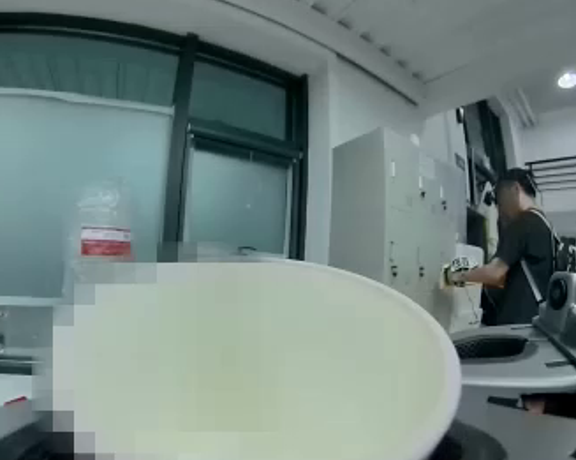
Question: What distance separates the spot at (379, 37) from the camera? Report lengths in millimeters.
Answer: It's about 1920 millimeters away.

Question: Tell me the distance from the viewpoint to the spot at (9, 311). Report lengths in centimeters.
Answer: The camera is 91 centimeters from the spot at (9, 311).

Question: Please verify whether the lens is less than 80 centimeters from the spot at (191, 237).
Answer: no

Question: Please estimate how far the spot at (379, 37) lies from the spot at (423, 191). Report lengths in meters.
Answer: My estimate is 1.35 meters.

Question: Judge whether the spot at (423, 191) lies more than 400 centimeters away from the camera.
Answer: no

